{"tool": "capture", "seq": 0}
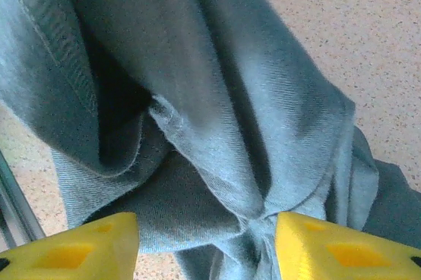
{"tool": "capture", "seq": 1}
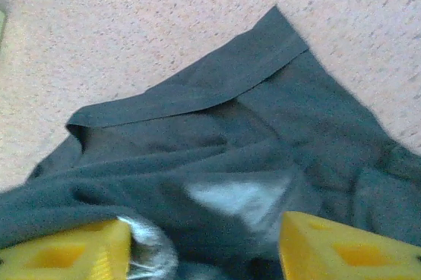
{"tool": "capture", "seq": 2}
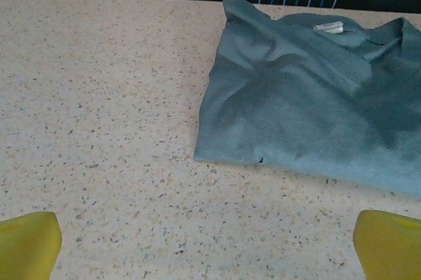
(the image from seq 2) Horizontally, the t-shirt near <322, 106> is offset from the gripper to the right.
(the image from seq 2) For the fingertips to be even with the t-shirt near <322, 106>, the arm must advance 14.7 cm.
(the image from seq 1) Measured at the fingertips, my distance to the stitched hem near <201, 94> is 22.7 cm.
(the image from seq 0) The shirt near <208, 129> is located 3.1 cm from the end effector's fingertips.
